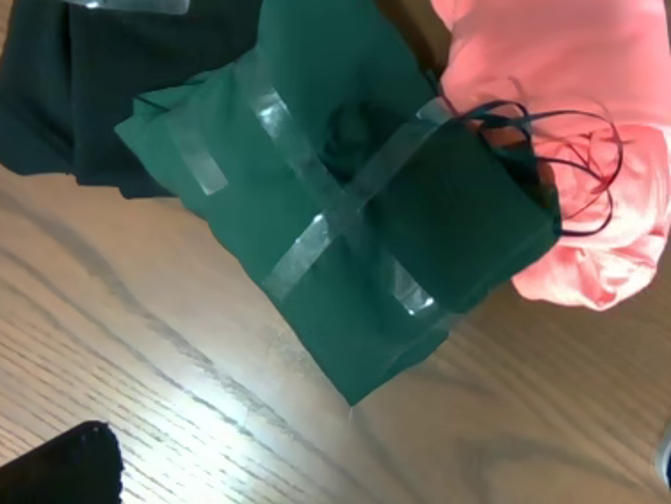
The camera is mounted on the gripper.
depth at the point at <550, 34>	10.8 in
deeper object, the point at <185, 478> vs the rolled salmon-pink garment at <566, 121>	The point at <185, 478>
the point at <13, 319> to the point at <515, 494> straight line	11.2 in
